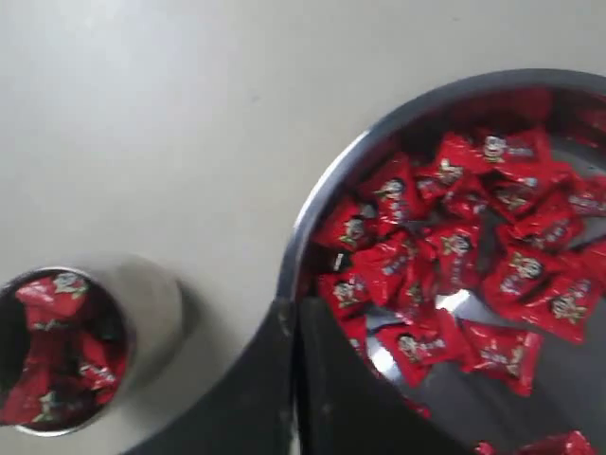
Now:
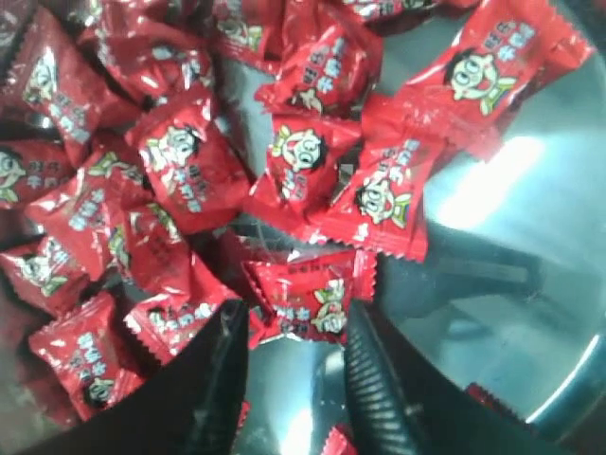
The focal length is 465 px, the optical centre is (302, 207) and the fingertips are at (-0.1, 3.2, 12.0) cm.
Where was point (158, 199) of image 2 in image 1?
[440, 270]
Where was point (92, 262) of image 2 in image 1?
[382, 295]
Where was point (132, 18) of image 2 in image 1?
[471, 178]
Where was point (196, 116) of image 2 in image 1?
[473, 233]
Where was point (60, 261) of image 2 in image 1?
[359, 289]
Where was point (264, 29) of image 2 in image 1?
[527, 202]
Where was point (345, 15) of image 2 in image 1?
[570, 208]
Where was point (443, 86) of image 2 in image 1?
out of view
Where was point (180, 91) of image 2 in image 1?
[469, 217]
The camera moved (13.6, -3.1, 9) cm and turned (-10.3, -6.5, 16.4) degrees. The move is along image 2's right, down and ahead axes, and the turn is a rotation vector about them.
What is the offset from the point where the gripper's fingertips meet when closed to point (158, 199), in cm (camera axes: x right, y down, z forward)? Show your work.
In image 1: (440, 270)
Lens distortion: small
Corrected for the turn = (440, 270) rotated by (10.3, 6.5, -16.4) degrees = (500, 137)
Parallax in x = 500 - 158 = 342 px
Pixels from centre = 500 - 302 = 198 px
Depth = (focal length · move right - pixels from centre · move ahead) / parallax = (465 · 13.6 - 198 · 9) / 342 = (6324 - 1782) / 342 = 4542 / 342 = 13.3 cm
Right of the camera = (x - centre x) · depth / focal length = (158 - 302) · 13.3 / 465 = -4.1 cm
Down from the camera = (y - centre y) · depth / focal length = (199 - 207) · 13.3 / 465 = -0.2 cm
Offset = (right, down, depth) - fingertips = (-4.1, -0.2, 13.3) - (-0.1, 3.2, 12.0) = (-4.0, -3.4, 1.3) cm
Would the fingertips close on that exact spot? no
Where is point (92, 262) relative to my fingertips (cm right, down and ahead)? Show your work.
In image 1: (382, 295)
Lens distortion: small
Corrected for the turn = (382, 295) rotated by (10.3, 6.5, -16.4) degrees = (446, 179)
Parallax in x = 446 - 92 = 354 px
Pixels from centre = 446 - 302 = 144 px
Depth = (focal length · move right - pixels from centre · move ahead) / parallax = (465 · 13.6 - 144 · 9) / 354 = (6324 - 1296) / 354 = 5028 / 354 = 14.2 cm
Right of the camera = (x - centre x) · depth / focal length = (92 - 302) · 14.2 / 465 = -6.4 cm
Down from the camera = (y - centre y) · depth / focal length = (262 - 207) · 14.2 / 465 = 1.7 cm
Offset = (right, down, depth) - fingertips = (-6.4, 1.7, 14.2) - (-0.1, 3.2, 12.0) = (-6.3, -1.5, 2.2) cm
Would the fingertips close on that exact spot? no
